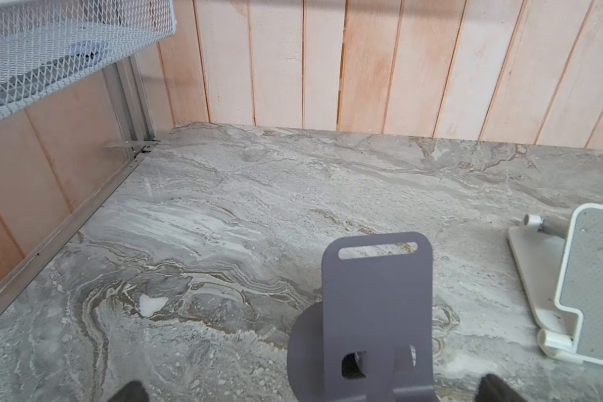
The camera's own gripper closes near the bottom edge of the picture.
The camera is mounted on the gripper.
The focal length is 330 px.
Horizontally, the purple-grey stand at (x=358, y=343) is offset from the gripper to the right.
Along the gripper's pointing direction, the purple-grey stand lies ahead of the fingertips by 2.3 inches.
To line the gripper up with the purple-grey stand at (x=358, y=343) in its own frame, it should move 1.0 inches right and 1.8 inches down.
